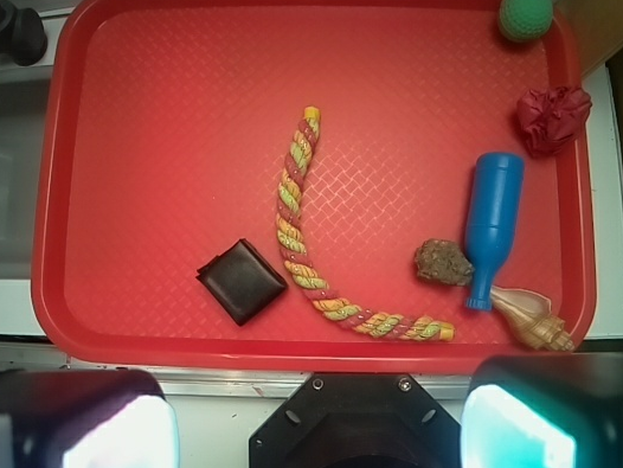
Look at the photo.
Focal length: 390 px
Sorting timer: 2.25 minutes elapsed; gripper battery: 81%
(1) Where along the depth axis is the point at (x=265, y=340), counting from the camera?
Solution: approx. 28.3cm
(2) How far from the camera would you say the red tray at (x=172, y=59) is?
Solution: approx. 31.9cm
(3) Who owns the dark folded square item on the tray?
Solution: I can't tell who owns it from what I see.
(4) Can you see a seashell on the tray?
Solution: Yes, there is a seashell near the tray's lower right corner.
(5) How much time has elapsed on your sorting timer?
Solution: My sorting timer shows 2.25 minutes elapsed.
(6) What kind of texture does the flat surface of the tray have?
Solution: The tray's surface has a raised woven, basket-like texture.
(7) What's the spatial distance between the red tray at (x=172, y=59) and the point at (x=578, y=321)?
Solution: approx. 37.4cm
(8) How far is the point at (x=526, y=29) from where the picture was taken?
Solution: approx. 29.0cm
